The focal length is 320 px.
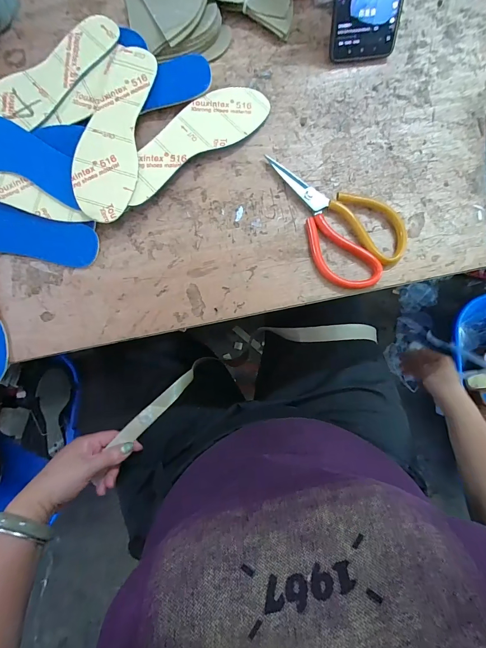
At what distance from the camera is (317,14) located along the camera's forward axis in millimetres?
413

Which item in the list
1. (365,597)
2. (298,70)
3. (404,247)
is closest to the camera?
(365,597)

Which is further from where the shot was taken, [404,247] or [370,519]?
[404,247]

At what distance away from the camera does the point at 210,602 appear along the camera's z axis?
0.567ft

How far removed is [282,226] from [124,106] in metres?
0.235

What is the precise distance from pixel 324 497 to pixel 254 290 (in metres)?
0.222

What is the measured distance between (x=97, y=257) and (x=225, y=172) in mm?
185

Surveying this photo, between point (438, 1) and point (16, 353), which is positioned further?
point (438, 1)

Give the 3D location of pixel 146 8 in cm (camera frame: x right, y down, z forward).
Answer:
(-12.0, -39.4, 39.6)

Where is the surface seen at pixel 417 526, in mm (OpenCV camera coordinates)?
(106, 123, 193)

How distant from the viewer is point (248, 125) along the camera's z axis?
15.17 inches

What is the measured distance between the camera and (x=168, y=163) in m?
0.375

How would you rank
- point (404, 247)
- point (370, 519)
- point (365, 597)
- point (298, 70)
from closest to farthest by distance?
point (365, 597) < point (370, 519) < point (404, 247) < point (298, 70)

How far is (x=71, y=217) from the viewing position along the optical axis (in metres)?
0.364

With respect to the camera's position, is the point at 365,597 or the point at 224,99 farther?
the point at 224,99

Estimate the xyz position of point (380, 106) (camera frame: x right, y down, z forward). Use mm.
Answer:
(169, -268, 391)

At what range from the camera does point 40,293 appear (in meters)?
0.376

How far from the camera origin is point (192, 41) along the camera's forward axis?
39.4cm

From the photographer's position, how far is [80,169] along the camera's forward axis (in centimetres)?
36.5

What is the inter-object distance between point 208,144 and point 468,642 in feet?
1.494

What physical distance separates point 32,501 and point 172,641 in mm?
297

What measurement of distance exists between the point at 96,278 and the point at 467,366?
3.078 ft

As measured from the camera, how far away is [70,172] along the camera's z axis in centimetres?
36.5
